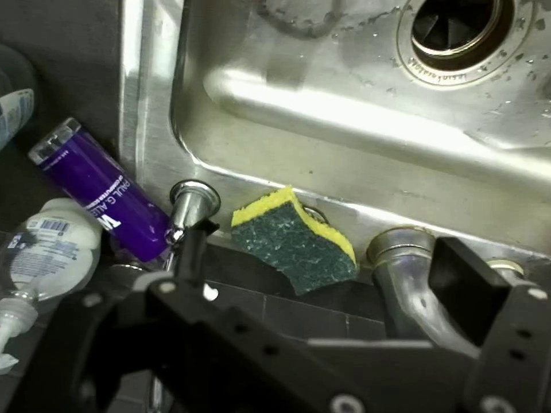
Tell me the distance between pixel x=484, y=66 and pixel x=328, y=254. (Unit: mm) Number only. 245
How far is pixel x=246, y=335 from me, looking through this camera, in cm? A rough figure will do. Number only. 9
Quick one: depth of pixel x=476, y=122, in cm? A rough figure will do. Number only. 47
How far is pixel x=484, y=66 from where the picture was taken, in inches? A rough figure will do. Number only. 17
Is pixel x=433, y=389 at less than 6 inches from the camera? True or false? true
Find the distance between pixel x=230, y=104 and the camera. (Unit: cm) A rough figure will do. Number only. 43
